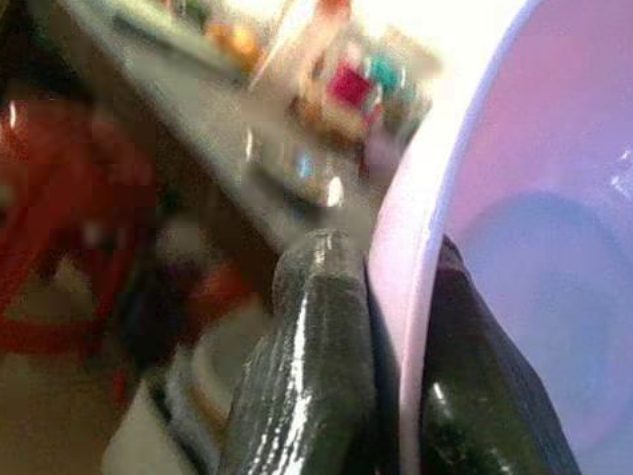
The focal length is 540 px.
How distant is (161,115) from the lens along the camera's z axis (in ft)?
2.190

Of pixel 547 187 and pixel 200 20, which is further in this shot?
pixel 200 20

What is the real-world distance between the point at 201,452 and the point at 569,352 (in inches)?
32.91

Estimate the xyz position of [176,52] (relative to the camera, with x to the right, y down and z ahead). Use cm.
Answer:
(-22.7, -30.0, 86.3)

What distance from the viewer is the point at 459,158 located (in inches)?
2.45

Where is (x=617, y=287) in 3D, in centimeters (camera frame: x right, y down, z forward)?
(8.3, 1.4, 14.6)

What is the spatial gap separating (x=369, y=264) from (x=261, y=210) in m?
0.488

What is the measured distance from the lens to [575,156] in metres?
0.134

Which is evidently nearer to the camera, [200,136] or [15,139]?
[200,136]

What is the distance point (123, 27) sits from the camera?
2.728 ft

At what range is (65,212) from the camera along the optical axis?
35.82 inches

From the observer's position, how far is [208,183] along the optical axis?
61.3cm

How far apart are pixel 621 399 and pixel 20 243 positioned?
0.967m

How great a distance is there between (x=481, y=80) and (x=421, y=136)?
15 millimetres

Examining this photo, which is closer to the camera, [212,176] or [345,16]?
[212,176]

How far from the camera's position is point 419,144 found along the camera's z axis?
2.99 inches

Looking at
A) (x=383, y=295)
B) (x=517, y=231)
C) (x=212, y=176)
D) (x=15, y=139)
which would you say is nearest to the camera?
(x=383, y=295)

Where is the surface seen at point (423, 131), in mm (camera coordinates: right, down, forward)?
(16, -16, 78)

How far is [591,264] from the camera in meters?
0.143

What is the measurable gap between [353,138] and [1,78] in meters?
0.662

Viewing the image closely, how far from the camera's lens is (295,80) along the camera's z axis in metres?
0.936

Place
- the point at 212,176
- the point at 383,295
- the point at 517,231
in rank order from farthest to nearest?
the point at 212,176 → the point at 517,231 → the point at 383,295

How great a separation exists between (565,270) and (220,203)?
0.494 m
